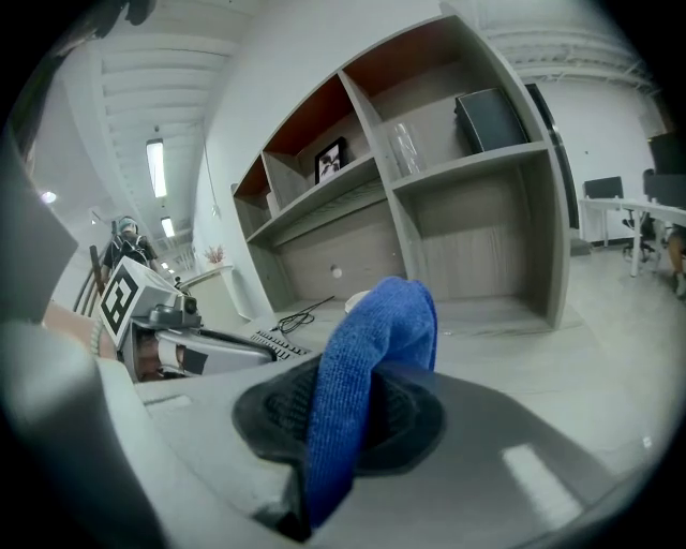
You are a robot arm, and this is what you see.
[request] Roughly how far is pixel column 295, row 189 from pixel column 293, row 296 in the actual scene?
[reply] ~50.3 centimeters
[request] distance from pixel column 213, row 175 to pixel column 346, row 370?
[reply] ~195.3 centimeters
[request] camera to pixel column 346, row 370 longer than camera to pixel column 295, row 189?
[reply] no
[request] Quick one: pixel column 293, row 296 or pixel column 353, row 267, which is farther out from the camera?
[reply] pixel column 293, row 296
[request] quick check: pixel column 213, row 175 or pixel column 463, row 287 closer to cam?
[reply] pixel column 463, row 287
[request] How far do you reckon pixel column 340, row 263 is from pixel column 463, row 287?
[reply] ~37.5 centimeters
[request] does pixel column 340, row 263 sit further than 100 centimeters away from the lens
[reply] no
